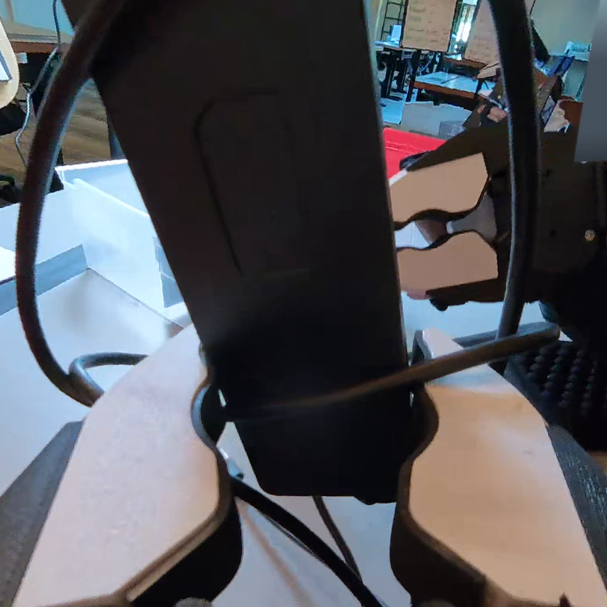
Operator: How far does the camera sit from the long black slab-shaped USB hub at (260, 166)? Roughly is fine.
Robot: 0.08 m
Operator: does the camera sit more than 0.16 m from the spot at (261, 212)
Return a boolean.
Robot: False
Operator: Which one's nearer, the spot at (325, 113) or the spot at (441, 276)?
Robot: The spot at (325, 113)
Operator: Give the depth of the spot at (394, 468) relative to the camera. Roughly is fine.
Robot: 0.12 m
